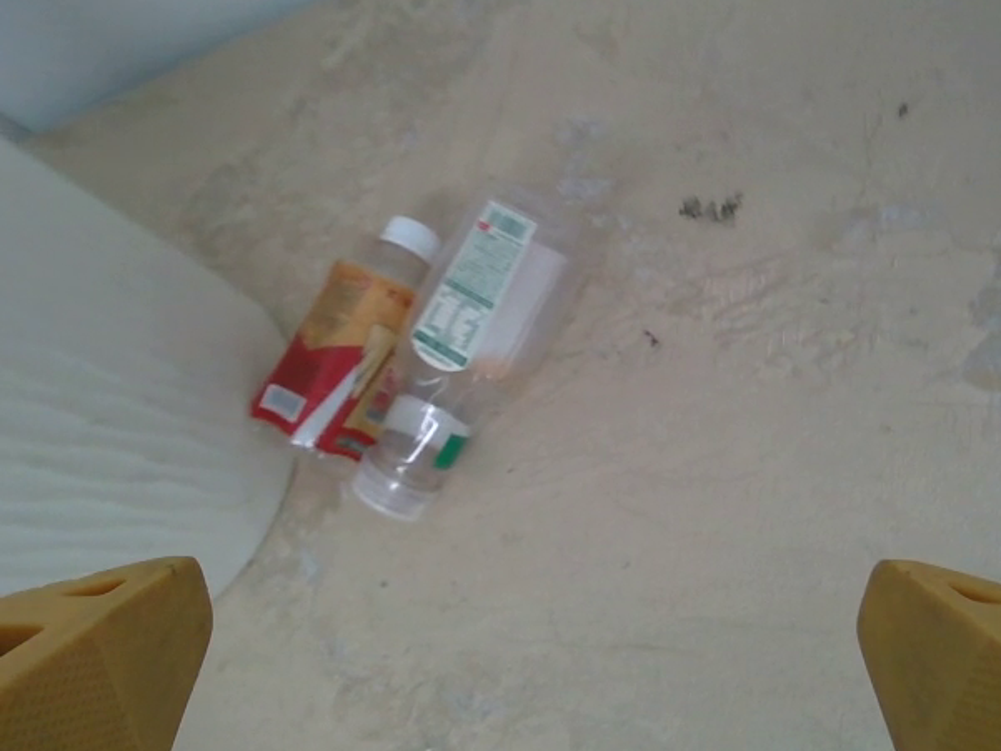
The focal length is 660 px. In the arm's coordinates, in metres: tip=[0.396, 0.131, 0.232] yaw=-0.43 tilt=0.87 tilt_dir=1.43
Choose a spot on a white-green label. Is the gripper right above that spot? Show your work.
White-green label: at (453, 323)
Spot straight below the gripper: (696, 594)
Error right in the picture ≈ -0.089 m
Error up in the picture ≈ 0.112 m
Picture right, in the arm's axes = (cos(yaw), sin(yaw)) = (cos(-0.43), sin(-0.43)) = (0.909, -0.417)
Picture up, in the arm's axes = (-sin(yaw), cos(yaw)) = (0.417, 0.909)
Move = error right · picture right + error up · picture up = -0.089 · (0.909, -0.417) + 0.112 · (0.417, 0.909) = (-0.034, 0.139) m
New position = tip + move = (0.396, 0.131) + (-0.034, 0.139) = (0.362, 0.270) m
Distance to move = √((-0.034)² + 0.139²) = 0.143 m
Lined up (within 0.02 m)? 0.143 ≥ 0.02, so no
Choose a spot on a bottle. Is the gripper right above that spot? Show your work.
Bottle: at (505, 282)
Spot straight below the gripper: (696, 594)
Error right in the picture ≈ -0.063 m
Error up in the picture ≈ 0.128 m
Picture right, in the arm's axes = (cos(yaw), sin(yaw)) = (cos(-0.43), sin(-0.43)) = (0.909, -0.417)
Picture up, in the arm's axes = (-sin(yaw), cos(yaw)) = (0.417, 0.909)
Move = error right · picture right + error up · picture up = -0.063 · (0.909, -0.417) + 0.128 · (0.417, 0.909) = (-0.004, 0.143) m
New position = tip + move = (0.396, 0.131) + (-0.004, 0.143) = (0.392, 0.274) m
Distance to move = √((-0.004)² + 0.143²) = 0.143 m
Lined up (within 0.02 m)? 0.143 ≥ 0.02, so no
